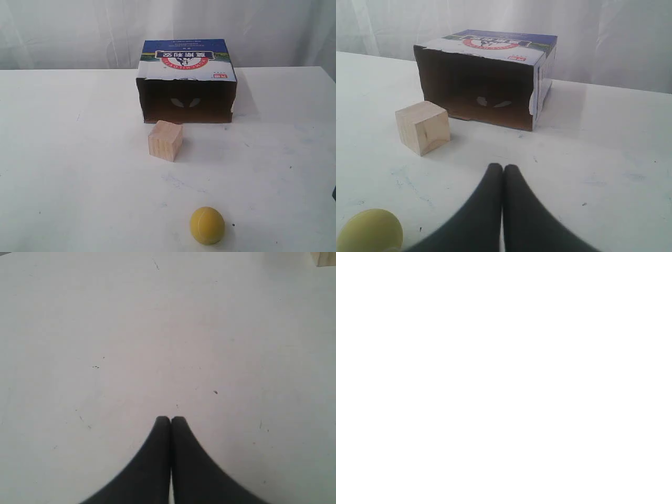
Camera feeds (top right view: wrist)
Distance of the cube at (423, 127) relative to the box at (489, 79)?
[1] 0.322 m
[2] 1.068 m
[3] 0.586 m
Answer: [1]
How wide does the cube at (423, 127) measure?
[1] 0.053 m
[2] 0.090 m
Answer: [2]
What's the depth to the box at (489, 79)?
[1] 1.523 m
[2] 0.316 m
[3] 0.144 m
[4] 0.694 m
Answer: [4]
